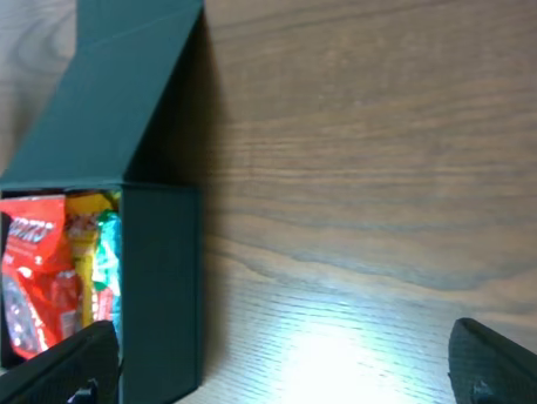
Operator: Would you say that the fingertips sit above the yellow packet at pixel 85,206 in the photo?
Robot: No
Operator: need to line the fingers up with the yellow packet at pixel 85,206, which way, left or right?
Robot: Left
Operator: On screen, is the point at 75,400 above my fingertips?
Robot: No
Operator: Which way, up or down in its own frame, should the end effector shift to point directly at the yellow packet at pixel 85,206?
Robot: Down
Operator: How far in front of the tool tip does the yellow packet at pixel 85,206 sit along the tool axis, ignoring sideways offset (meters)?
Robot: About 0.239 m
